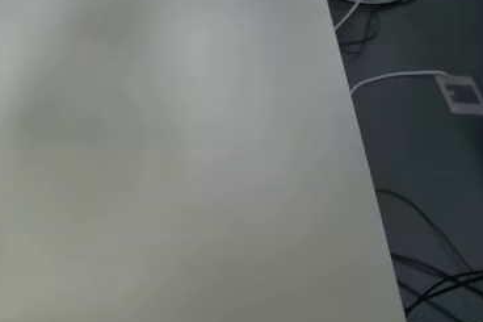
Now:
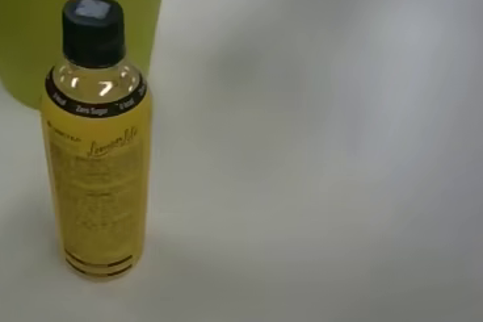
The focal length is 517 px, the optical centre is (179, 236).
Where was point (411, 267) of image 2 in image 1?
[247, 271]
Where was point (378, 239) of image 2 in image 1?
[212, 255]
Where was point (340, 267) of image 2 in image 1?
[184, 295]
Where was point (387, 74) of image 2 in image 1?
[181, 85]
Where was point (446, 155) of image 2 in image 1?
[252, 150]
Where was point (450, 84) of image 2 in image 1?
[240, 78]
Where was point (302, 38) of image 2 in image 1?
[94, 73]
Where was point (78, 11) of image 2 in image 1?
out of view
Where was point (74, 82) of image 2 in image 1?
out of view
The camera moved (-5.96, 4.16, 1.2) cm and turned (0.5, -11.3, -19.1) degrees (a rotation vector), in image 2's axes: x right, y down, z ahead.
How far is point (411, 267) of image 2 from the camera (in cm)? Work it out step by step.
Match in image 1: (247, 271)
Lens distortion: small
Without the rotation = (247, 271) rotated by (-0.5, 11.3, 19.1) degrees = (336, 316)
Parallax in x = 336 - 411 = -75 px
Pixels from centre = 336 - 179 = 157 px
Depth = (focal length × move right - pixels from centre × move ahead) / parallax = (517 × (-5.96) - 157 × 1.2) / (-75) = (-3081.32 - 188.4) / (-75) = -3269.72 / (-75) = 43.6 cm
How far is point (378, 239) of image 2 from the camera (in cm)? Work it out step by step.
Match in image 1: (212, 255)
Lens distortion: small
Without the rotation = (212, 255) rotated by (-0.5, 11.3, 19.1) degrees = (306, 287)
Parallax in x = 306 - 378 = -72 px
Pixels from centre = 306 - 179 = 127 px
Depth = (focal length × move right - pixels from centre × move ahead) / parallax = (517 × (-5.96) - 127 × 1.2) / (-72) = (-3081.32 - 152.4) / (-72) = -3233.72 / (-72) = 44.9 cm
